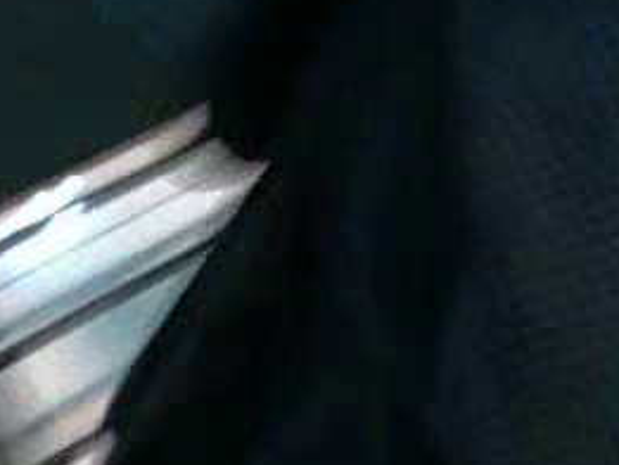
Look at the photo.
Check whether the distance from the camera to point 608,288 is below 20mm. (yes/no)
no
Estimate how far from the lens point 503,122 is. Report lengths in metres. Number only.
0.060
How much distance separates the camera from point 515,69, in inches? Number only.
2.4
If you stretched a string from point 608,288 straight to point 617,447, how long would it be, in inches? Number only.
0.4
